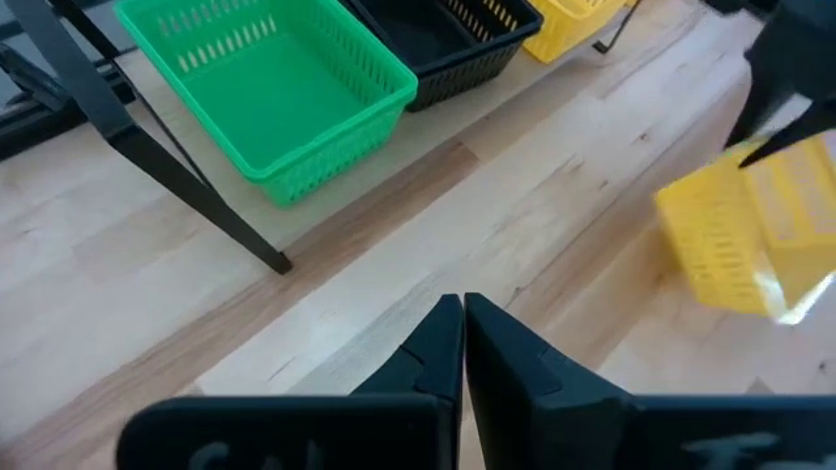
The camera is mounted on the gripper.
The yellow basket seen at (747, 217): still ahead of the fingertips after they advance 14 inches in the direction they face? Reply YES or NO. NO.
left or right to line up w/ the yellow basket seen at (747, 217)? Right.
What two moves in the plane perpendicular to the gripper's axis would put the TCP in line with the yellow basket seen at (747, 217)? Right: 8.2 inches / down: 1.1 inches.
